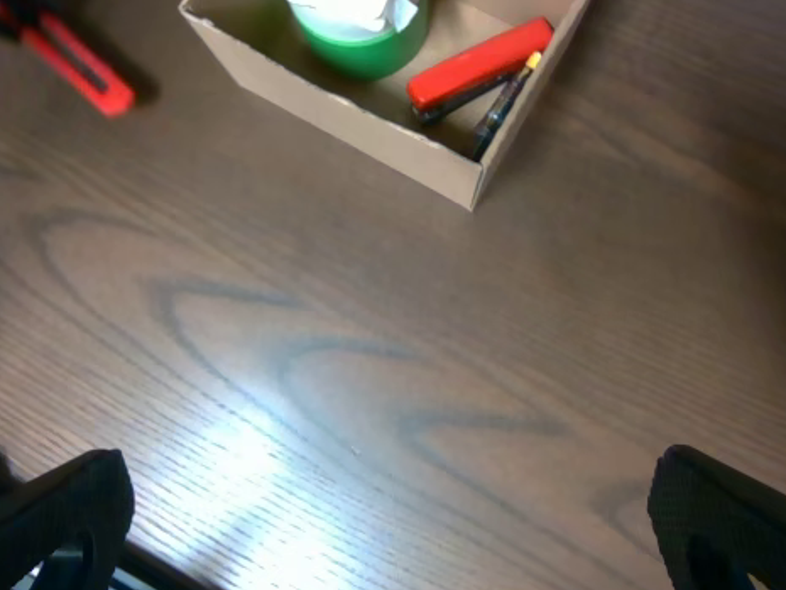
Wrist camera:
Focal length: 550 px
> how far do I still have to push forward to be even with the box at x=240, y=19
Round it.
12 inches.
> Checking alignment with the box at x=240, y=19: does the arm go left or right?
Left.
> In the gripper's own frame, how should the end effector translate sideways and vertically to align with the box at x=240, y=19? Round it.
4 inches left; 3 inches up.
